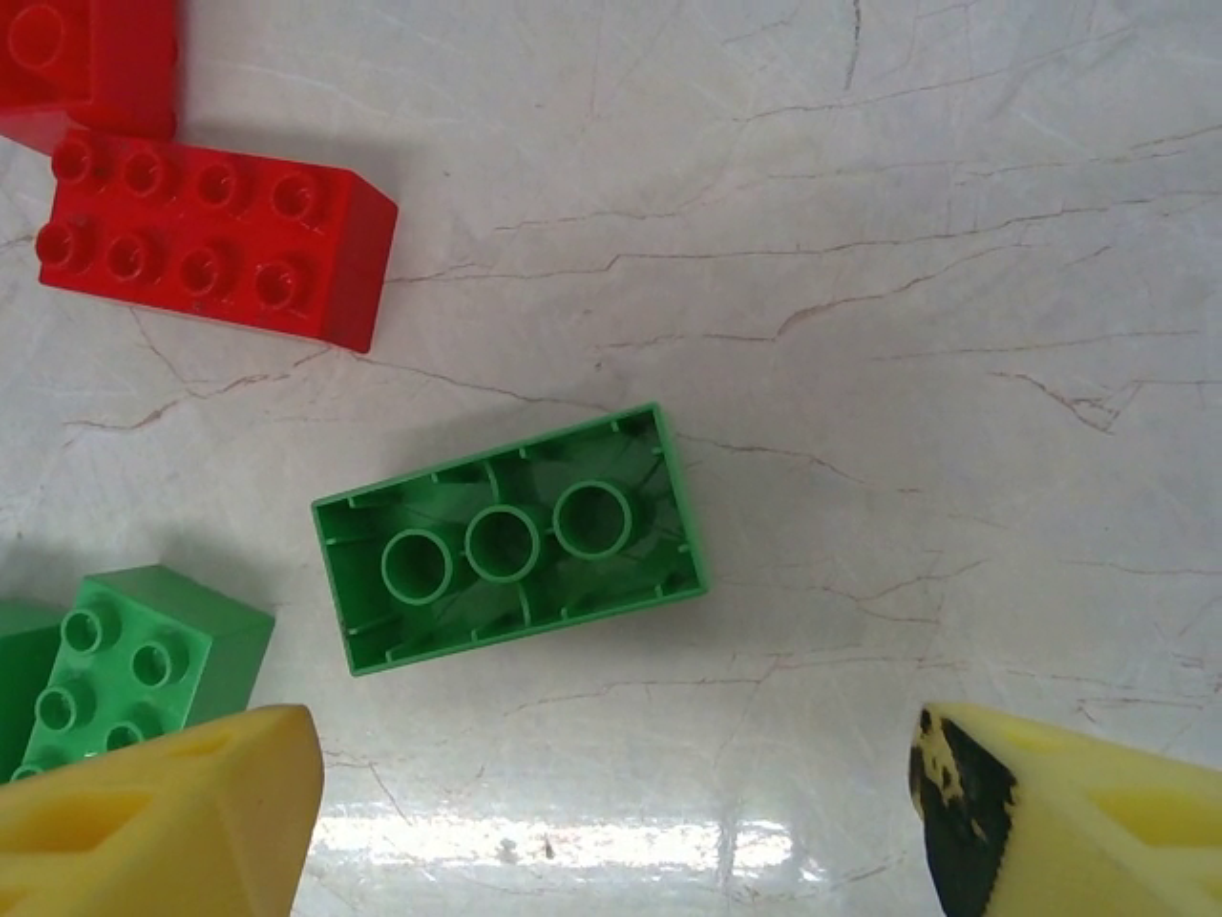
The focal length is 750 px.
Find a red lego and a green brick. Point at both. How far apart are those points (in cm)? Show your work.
Red lego: at (176, 228), depth ≈ 14.2 cm
Green brick: at (558, 530), depth ≈ 12.4 cm
Offset across the image ≈ 9.3 cm
Depth offset = 14.2 - 12.4 = 1.8 cm
Straight-line distance = sqrt(offset across the image^2 + depth offset^2) = sqrt(9.3^2 + 1.8^2) = 9.5 cm
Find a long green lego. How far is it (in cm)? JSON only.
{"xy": [31, 616], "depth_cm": 16.0}
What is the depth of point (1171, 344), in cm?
12.6
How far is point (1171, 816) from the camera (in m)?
0.069
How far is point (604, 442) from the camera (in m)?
0.141
